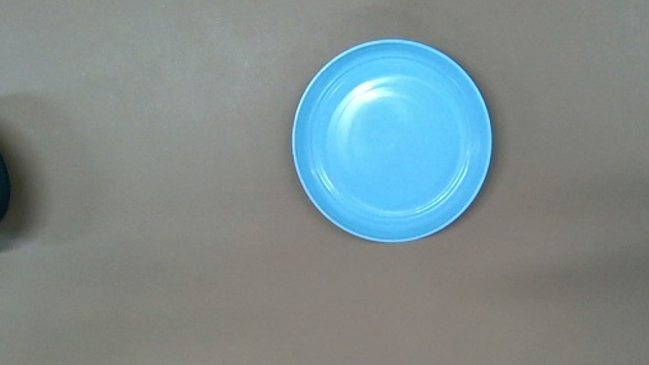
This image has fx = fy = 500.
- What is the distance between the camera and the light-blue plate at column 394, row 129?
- 50.4 cm
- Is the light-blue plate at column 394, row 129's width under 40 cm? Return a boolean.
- true
